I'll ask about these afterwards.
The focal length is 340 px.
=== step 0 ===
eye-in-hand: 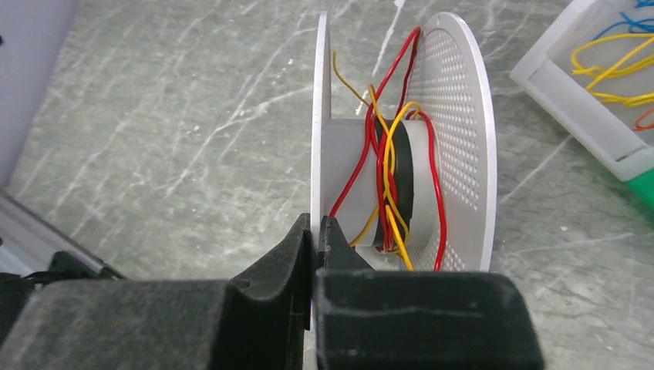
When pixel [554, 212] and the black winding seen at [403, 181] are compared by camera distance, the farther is pixel [554, 212].
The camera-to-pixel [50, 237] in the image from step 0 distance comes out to forty-eight centimetres.
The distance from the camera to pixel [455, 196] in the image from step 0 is fifteen centimetres.
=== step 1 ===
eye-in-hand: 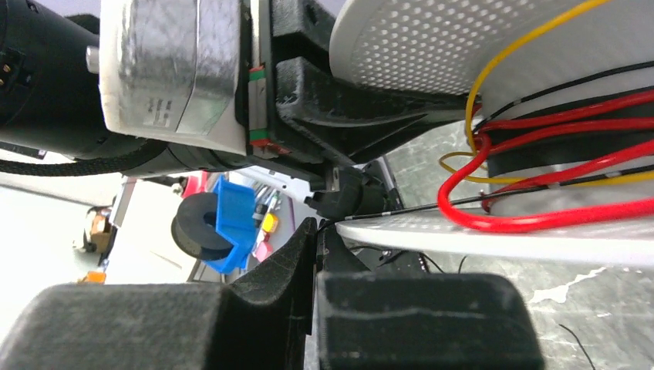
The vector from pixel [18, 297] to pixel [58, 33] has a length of three hundred seven centimetres.
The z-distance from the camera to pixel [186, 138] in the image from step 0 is forty-two centimetres.
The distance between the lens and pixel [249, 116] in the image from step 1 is thirteen centimetres.
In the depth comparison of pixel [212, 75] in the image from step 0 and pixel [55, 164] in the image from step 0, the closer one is pixel [212, 75] in the image from step 0.
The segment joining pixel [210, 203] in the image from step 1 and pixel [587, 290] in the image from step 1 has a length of ninety-one centimetres.
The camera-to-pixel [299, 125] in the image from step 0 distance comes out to thirty-seven centimetres.
